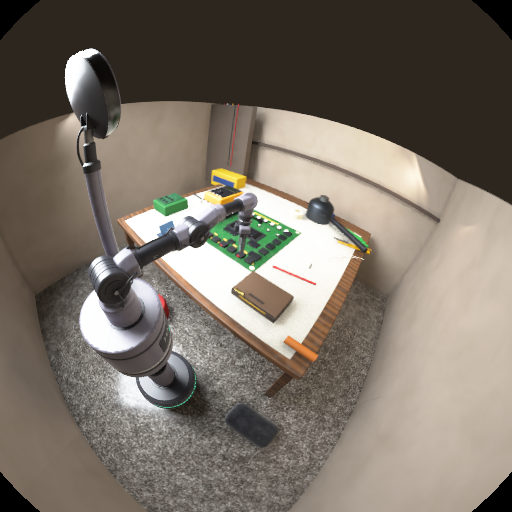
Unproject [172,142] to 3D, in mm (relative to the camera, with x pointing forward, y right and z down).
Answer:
(2214, -1101, -1497)

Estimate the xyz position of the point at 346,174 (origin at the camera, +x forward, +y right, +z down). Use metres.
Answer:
(2.046, 1.048, -0.944)

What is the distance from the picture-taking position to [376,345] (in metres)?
1.752

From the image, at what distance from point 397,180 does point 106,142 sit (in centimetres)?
317.6

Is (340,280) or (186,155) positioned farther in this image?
(186,155)

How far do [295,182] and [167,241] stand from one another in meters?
2.250

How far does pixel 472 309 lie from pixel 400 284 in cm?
164.4

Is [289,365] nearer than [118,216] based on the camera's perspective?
Yes

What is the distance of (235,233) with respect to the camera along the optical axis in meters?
1.572

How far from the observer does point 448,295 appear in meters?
0.898

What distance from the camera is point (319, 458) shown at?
897 mm

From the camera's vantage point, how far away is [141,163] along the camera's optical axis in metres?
2.028

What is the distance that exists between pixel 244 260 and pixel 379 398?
4.675 ft

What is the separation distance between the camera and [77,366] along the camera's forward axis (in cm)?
106.8

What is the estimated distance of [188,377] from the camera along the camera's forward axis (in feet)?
3.623

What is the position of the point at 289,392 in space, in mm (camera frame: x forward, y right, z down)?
(1344, 268, 1092)

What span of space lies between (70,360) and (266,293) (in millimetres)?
1858

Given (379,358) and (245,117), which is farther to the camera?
(245,117)

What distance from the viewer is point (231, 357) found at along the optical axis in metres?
1.530

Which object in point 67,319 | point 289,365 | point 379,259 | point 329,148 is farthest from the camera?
point 379,259

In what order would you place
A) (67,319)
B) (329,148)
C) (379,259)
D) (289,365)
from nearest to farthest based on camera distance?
(289,365), (67,319), (329,148), (379,259)

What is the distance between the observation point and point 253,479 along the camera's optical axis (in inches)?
29.80

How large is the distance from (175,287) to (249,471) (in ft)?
6.020
